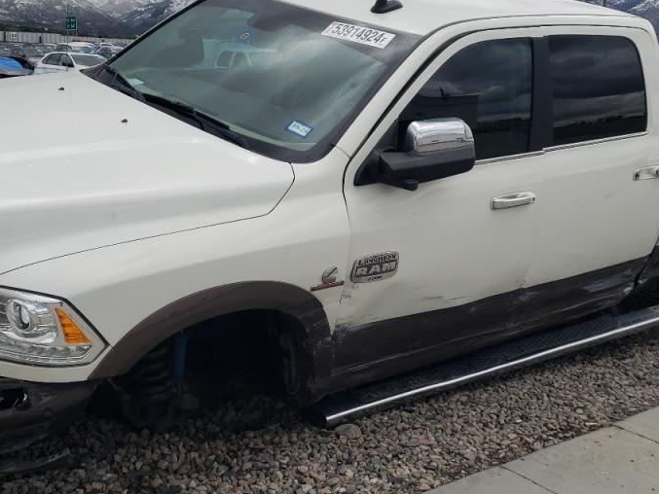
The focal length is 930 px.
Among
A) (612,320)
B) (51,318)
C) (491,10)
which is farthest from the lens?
(612,320)

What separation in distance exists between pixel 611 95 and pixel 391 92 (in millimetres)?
1529

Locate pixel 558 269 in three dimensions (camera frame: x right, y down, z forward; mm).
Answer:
(1106, 110, 4527)

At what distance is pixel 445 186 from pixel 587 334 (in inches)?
62.5

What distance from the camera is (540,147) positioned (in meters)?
4.29

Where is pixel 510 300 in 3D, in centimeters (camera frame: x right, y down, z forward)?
(84, 25, 437)

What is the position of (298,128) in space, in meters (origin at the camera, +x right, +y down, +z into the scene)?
(-0.12, -0.47, 3.67)

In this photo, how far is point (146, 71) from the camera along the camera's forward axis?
14.5 feet

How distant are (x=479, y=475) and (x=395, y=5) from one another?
209 cm

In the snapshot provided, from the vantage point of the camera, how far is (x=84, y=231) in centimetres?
301

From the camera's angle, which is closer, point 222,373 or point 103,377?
point 103,377

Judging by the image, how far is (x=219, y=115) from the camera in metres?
3.82

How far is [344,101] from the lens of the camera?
3.71 m

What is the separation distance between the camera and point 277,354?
3734mm

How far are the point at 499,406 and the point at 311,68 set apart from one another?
1.92 metres

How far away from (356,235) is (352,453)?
1025mm

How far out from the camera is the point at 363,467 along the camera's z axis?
3.91m

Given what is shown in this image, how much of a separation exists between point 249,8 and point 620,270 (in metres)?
2.36

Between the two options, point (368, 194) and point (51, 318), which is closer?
point (51, 318)

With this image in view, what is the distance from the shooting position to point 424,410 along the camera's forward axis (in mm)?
4467

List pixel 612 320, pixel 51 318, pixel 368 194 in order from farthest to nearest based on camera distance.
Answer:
pixel 612 320 > pixel 368 194 > pixel 51 318

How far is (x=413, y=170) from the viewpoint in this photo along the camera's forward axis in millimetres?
3539
